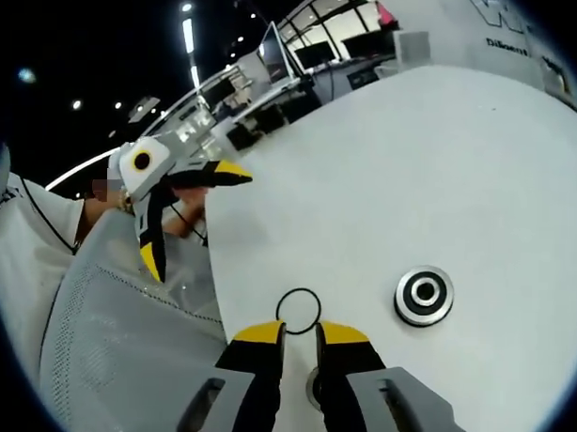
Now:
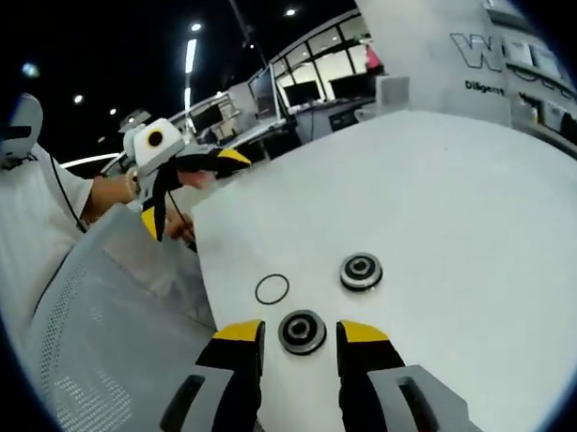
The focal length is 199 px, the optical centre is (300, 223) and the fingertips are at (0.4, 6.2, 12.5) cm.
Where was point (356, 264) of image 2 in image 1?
[421, 285]
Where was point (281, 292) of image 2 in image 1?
[312, 316]
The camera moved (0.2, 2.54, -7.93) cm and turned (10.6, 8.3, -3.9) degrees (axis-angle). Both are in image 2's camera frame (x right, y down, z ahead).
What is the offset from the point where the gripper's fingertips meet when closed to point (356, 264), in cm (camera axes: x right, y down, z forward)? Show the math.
In image 1: (421, 285)
Lens distortion: too large to triangulate
Depth: about 19.1 cm
Right of the camera: about 5.6 cm
Down from the camera: about 4.1 cm
From the fingertips = (right, down, depth) - fingertips = (5.6, 4.1, 19.1) - (0.4, 6.2, 12.5) = (5.2, -2.1, 6.6) cm
If I closed now, would that point be between the fingertips? no
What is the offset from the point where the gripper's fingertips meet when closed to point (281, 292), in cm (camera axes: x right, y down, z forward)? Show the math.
In image 1: (312, 316)
Lens distortion: small
Without the rotation = (312, 316) rotated by (-10.6, -8.3, 3.9) degrees = (274, 366)
Shift in y = 366 - 292 = 74 px
Pixels from centre = 366 - 223 = 143 px
Depth = (focal length * move down - pixels from centre * move ahead) / shift = (199 * 2.54 - 143 * (-7.93)) / 74 = (505.46 - (-1133.99)) / 74 = 1639.45 / 74 = 22.2 cm
Right of the camera: about -2.2 cm
Down from the camera: about 8.1 cm
From the fingertips = (right, down, depth) - fingertips = (-2.2, 8.1, 22.2) - (0.4, 6.2, 12.5) = (-2.6, 1.9, 9.7) cm
If I closed now, would that point be between the fingertips? no
